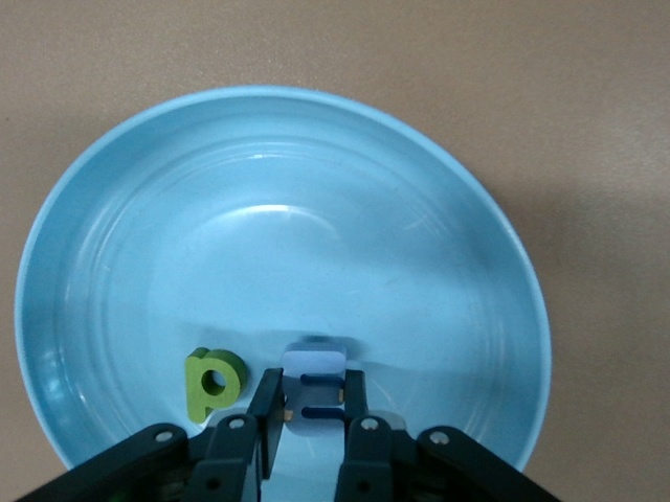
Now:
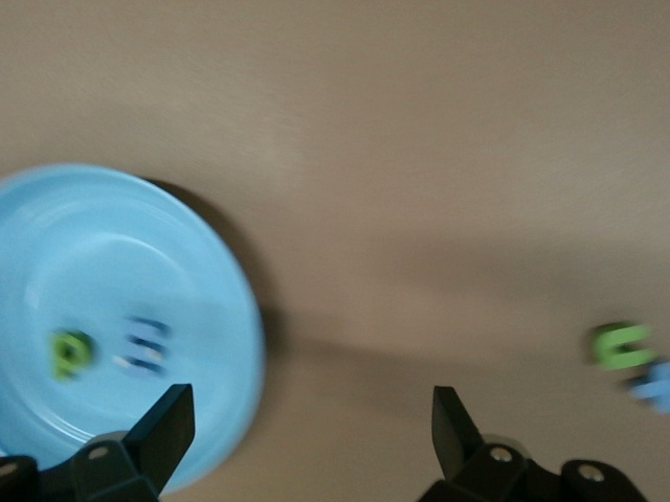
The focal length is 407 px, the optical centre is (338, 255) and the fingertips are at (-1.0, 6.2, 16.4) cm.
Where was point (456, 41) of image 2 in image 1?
out of view
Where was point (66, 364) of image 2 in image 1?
[210, 400]
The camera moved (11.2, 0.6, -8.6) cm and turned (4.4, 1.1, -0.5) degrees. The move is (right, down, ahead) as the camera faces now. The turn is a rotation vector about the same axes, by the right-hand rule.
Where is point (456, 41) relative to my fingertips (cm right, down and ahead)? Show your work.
Match in image 1: out of view, so can't triangulate
Estimated depth: about 21.6 cm
Right of the camera: about 6.4 cm
Down from the camera: about -11.5 cm
From the fingertips = (right, down, depth) - fingertips = (6.4, -11.5, 21.6) - (-1.0, 6.2, 16.4) = (7.4, -17.7, 5.2) cm
Is that point where the fingertips would close? no
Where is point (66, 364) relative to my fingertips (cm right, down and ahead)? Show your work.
Match in image 1: (210, 400)
Lens distortion: small
With the camera's turn undone = (210, 400) rotated by (-4.4, -1.1, 0.5) degrees = (196, 436)
Shift in x = 196 - 66 = 130 px
Pixels from centre = 196 - 338 = -142 px
Depth = (focal length * move right - pixels from centre * move ahead) / shift = (407 * 11.2 - (-142) * (-8.6)) / 130 = (4558.4 - 1221.2) / 130 = 3337.2 / 130 = 25.7 cm
Right of the camera: about -17.4 cm
Down from the camera: about 7.0 cm
From the fingertips = (right, down, depth) - fingertips = (-17.4, 7.0, 25.7) - (-1.0, 6.2, 16.4) = (-16.4, 0.8, 9.3) cm
Is that point where the fingertips would close? no
